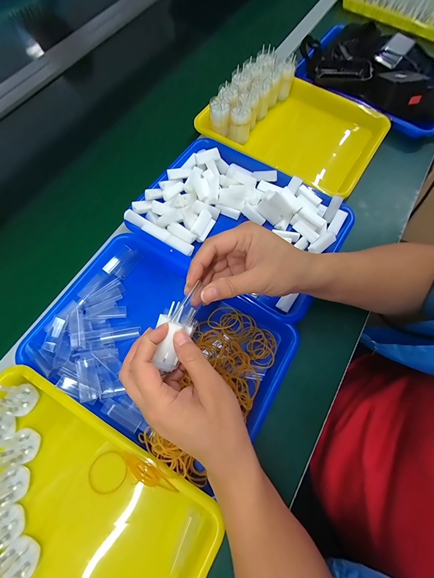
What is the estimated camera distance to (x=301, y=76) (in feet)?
1.815

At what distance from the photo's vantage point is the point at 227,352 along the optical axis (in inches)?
13.89

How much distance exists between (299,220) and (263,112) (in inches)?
10.80

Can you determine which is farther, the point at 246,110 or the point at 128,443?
the point at 246,110

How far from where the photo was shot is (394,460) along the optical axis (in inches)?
11.18

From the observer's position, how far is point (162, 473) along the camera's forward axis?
0.291 metres

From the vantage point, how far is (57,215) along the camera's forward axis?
46.52 inches

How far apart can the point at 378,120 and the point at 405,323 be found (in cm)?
42.0

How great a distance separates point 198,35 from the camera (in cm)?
102.6

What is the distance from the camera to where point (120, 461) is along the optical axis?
1.029 ft

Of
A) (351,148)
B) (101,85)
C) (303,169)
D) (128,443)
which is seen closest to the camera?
(128,443)

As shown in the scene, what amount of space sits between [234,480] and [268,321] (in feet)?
0.669

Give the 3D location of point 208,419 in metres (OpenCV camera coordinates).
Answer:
(-0.008, 0.119, 0.227)

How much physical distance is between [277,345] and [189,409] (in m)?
0.187

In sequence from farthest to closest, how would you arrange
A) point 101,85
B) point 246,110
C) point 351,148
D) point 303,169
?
point 101,85, point 303,169, point 351,148, point 246,110

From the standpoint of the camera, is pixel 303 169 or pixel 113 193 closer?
pixel 303 169

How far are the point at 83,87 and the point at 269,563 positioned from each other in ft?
5.825

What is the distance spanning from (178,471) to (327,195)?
0.476 m

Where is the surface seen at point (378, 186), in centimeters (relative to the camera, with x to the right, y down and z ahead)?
(32.3, -20.5, 49.7)

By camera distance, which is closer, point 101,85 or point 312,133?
point 312,133

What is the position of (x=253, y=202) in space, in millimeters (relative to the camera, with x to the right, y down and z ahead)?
(65, -153, 442)

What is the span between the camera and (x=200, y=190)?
0.428 m

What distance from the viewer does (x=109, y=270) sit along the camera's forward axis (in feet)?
1.306
